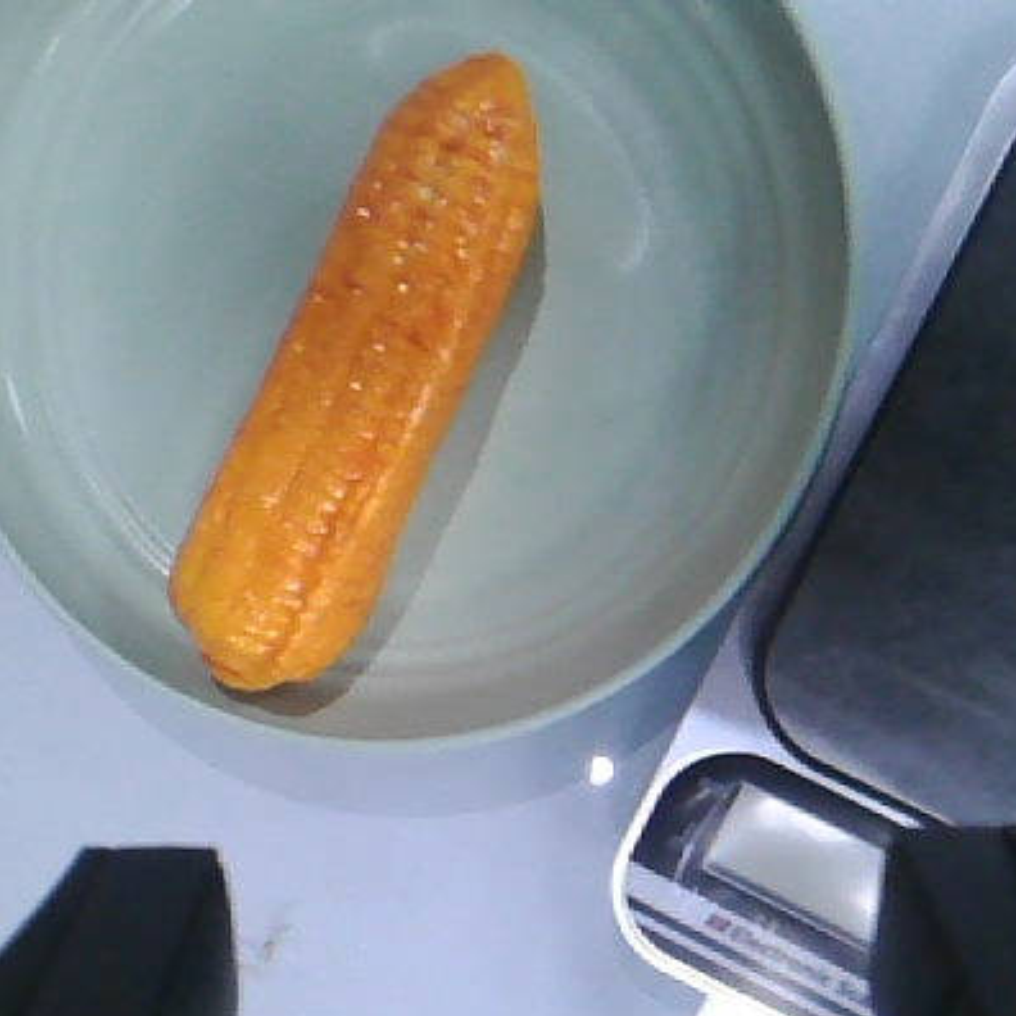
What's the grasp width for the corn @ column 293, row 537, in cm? 3.6
